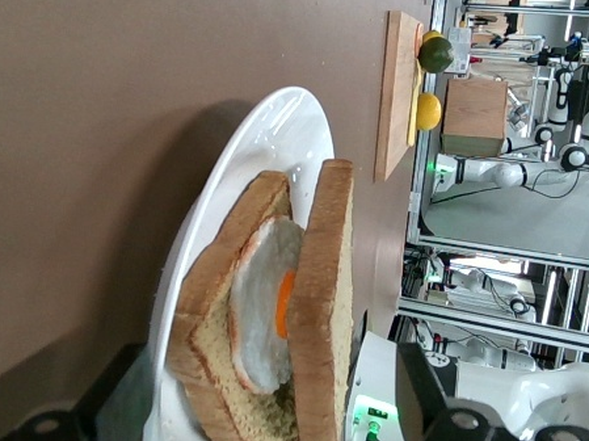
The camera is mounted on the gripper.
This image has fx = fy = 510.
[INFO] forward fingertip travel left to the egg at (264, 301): 4.4 cm
